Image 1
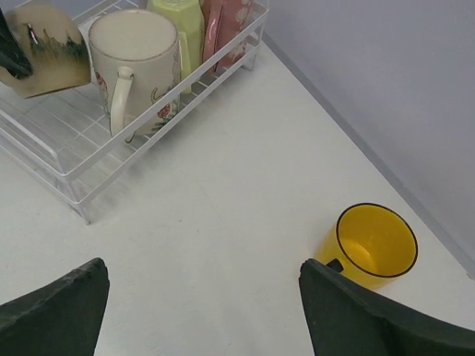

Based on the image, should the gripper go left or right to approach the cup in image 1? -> Left.
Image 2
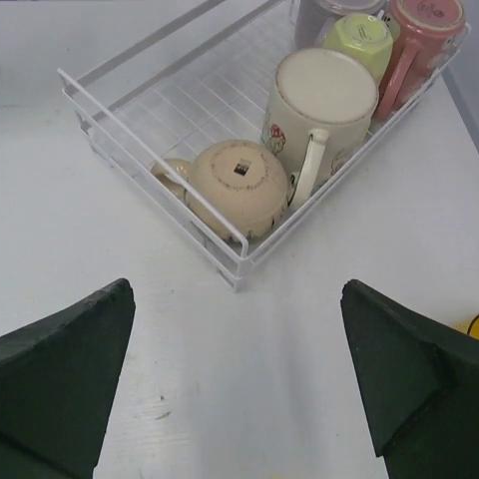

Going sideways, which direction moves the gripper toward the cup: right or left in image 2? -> Right.
